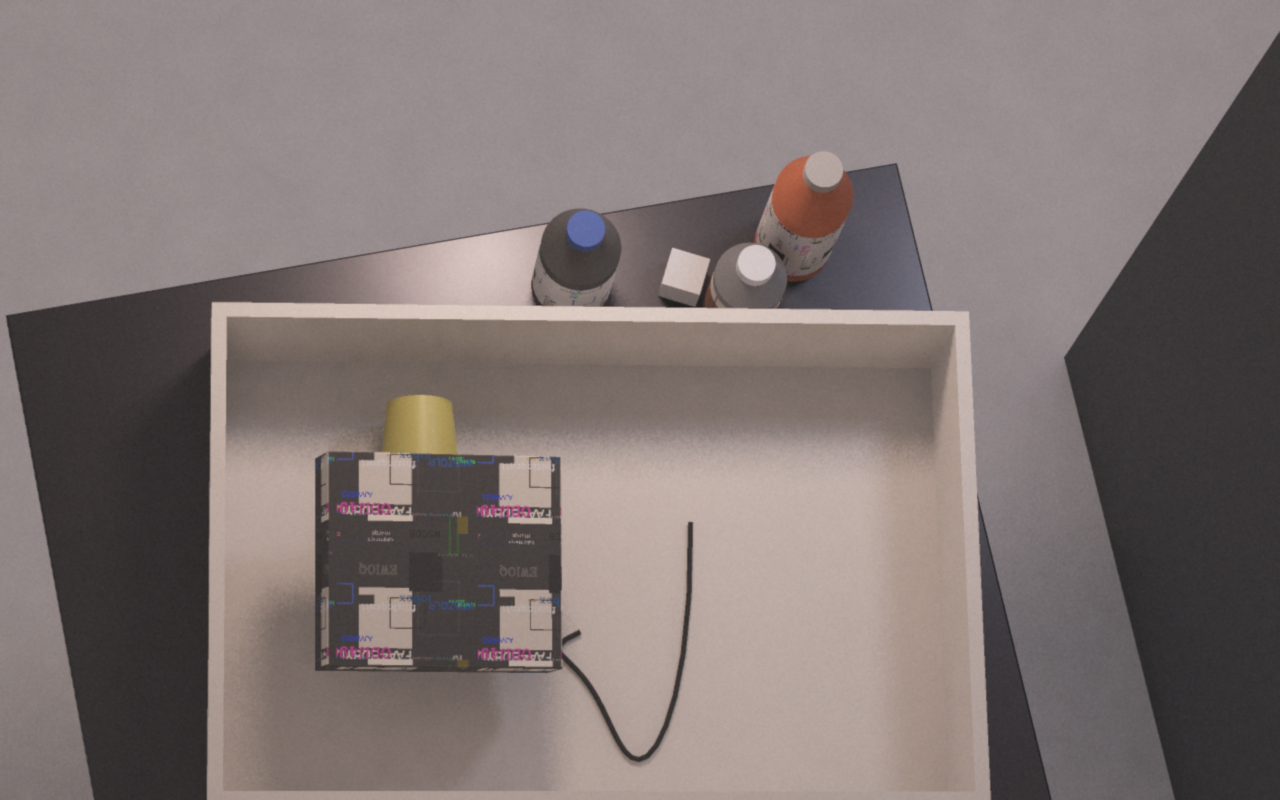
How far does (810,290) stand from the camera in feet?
11.58

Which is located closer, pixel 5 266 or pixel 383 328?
pixel 383 328

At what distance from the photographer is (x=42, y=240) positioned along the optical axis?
4.26 metres

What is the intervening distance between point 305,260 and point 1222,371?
98.5 cm

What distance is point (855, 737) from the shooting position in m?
3.42

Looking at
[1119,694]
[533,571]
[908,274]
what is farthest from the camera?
[1119,694]

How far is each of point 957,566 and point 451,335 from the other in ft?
1.45

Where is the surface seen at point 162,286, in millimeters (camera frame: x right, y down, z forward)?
(-476, -113, 4264)

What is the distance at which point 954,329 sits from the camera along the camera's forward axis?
134.19 inches

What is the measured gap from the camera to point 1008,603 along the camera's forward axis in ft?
13.97

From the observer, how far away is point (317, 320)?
3.36 m

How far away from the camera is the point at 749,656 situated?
3431mm

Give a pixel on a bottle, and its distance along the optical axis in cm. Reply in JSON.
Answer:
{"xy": [806, 213], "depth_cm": 339.4}

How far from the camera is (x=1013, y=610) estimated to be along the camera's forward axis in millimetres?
4257

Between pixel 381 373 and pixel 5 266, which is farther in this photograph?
pixel 5 266

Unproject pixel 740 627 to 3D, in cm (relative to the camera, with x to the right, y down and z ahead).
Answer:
(8.1, 18.3, 343.7)

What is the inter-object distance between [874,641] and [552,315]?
37.4 cm

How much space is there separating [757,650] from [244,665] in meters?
0.41
